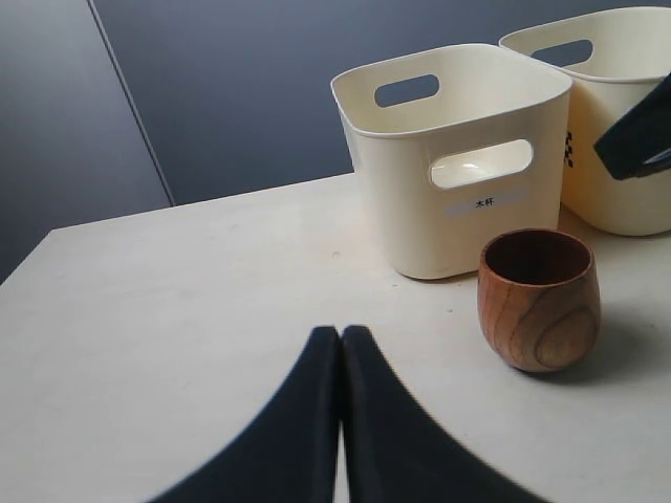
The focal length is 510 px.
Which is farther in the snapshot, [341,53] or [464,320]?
[341,53]

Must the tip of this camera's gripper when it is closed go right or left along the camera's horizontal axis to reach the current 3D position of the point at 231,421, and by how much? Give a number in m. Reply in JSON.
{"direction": "left", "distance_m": 0.077}

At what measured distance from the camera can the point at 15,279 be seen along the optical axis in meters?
0.647

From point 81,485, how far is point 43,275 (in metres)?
0.362

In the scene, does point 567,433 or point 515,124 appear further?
point 515,124

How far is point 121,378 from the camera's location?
0.447m

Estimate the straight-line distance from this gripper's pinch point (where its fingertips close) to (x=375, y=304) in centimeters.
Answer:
35.4

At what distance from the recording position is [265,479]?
0.062m

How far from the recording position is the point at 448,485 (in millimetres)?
60

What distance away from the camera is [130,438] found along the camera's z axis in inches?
15.17

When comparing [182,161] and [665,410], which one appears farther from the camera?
[182,161]

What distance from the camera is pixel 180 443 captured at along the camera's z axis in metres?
0.373

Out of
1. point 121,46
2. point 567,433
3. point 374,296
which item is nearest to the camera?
point 567,433

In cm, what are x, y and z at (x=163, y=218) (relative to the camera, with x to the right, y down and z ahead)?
(-23.9, -1.4, 72.6)

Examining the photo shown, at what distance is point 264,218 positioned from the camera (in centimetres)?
66.7

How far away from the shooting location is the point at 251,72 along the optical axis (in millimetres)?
1020

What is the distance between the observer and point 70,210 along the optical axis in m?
1.108

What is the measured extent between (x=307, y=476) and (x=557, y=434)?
307 millimetres

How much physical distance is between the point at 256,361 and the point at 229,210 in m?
0.315

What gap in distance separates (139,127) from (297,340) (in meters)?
0.779

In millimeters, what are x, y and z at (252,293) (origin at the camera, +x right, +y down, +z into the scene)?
(-83, 67, 523)

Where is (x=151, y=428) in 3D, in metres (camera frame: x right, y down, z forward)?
(-0.137, 0.150, 0.391)

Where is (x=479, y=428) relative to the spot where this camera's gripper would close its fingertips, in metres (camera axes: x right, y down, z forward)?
(0.093, 0.097, 0.216)

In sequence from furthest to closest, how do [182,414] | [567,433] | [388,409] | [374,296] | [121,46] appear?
[121,46], [374,296], [182,414], [567,433], [388,409]

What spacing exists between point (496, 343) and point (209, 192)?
2.887ft

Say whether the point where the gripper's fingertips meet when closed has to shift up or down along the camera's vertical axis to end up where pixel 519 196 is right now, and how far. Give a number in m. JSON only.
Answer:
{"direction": "up", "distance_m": 0.059}

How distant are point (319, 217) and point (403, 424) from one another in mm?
568
